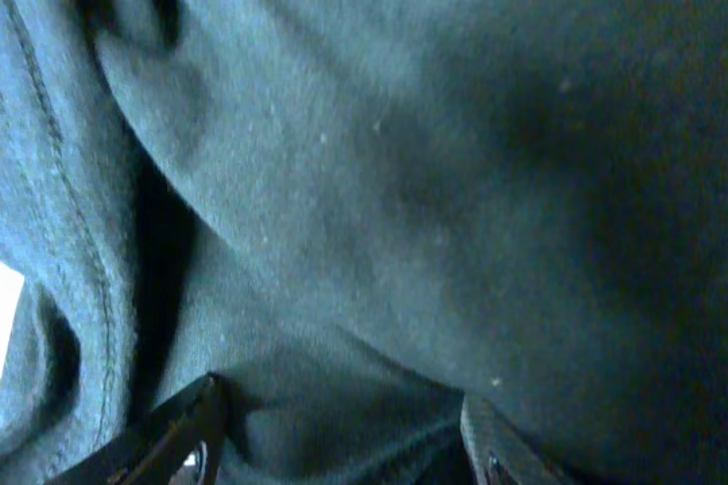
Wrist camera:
Prompt: How far must the end effector travel sideways and vertically to aim directly at the denim seen at x=411, y=224?
(1) 1.3 centimeters to the right, then 4.1 centimeters down (2) 1.3 centimeters to the right, then 4.1 centimeters up
Response: 2

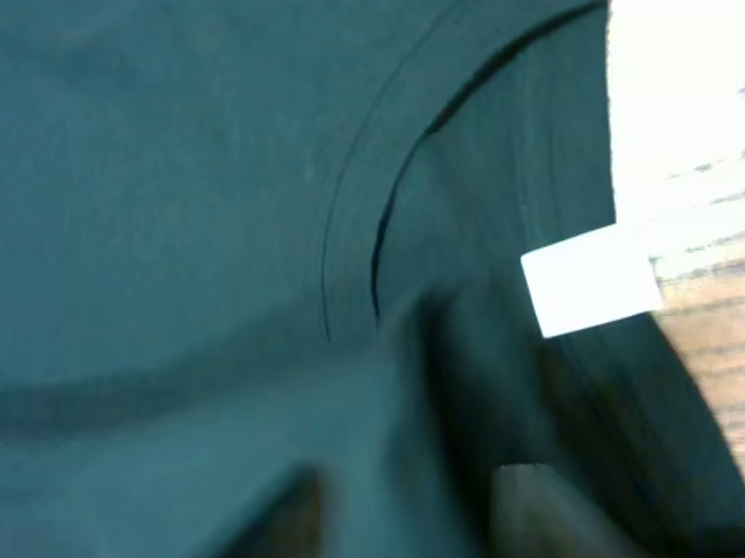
Prompt: How far must the end effector travel sideways and vertically to aim directly at the small white tag seen at x=590, y=274?
(1) 5.5 centimeters to the right, then 0.7 centimeters up (2) 5.5 centimeters to the left, then 0.7 centimeters up
Response: 1

